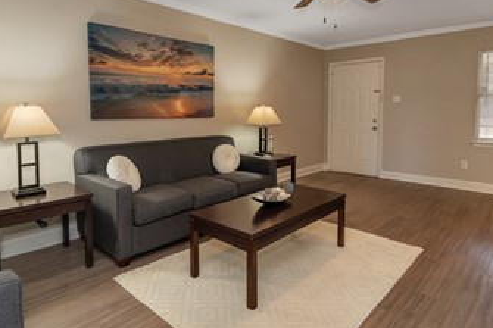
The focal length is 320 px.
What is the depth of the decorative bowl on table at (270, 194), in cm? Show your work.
Edge pixels: (253, 199), (294, 184)
True size ≈ 35.7 cm
Size in pixels = √((294 − 253)² + (199 − 184)²) = 44 px
Depth = focal length × true size ÷ size in pixels = 320 × 35.7 ÷ 44 = 259.6 cm
